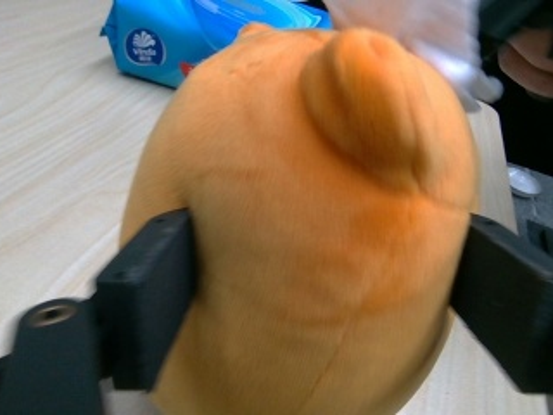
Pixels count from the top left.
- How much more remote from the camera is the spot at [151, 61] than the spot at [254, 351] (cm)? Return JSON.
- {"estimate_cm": 22.0}
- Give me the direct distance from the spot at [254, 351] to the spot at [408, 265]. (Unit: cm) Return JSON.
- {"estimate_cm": 3.7}
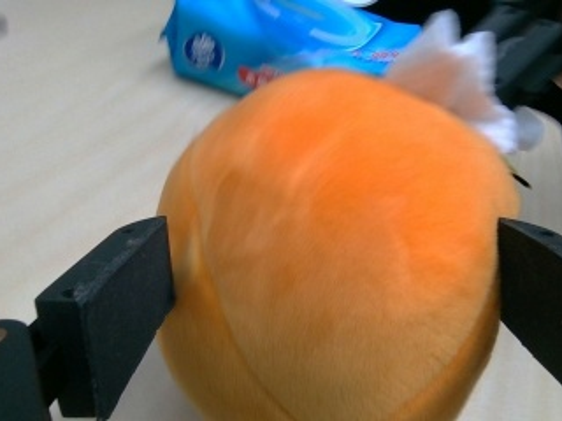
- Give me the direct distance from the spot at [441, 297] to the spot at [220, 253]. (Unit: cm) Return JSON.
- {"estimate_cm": 4.8}
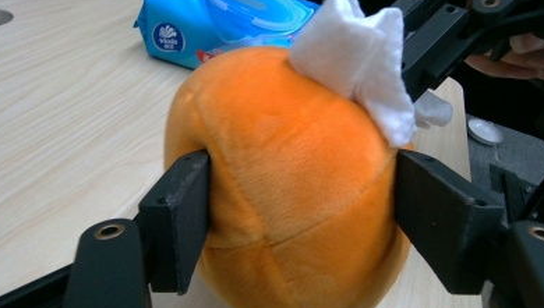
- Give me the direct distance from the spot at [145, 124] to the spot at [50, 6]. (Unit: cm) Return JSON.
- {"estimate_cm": 25.6}
